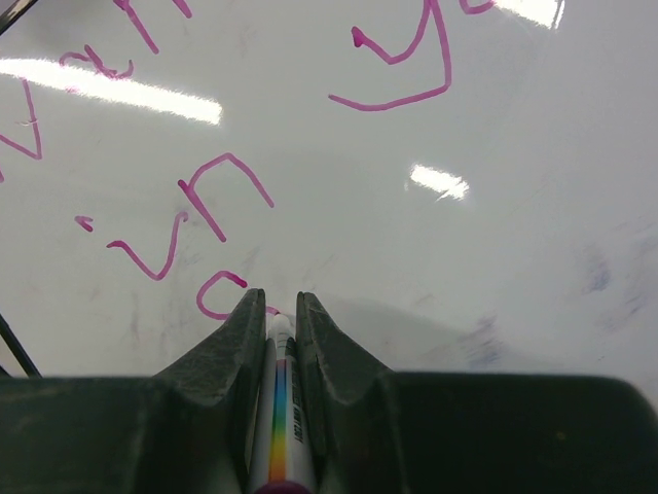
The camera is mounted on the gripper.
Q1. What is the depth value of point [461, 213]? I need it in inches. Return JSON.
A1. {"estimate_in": 6.9}

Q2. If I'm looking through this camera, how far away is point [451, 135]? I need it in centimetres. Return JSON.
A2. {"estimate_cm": 17.3}

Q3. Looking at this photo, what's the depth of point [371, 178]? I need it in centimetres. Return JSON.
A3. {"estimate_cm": 17.7}

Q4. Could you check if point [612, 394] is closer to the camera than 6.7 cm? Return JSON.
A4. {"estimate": true}

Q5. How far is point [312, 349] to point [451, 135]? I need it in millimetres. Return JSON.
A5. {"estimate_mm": 114}

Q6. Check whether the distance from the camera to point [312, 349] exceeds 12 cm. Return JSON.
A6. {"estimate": false}

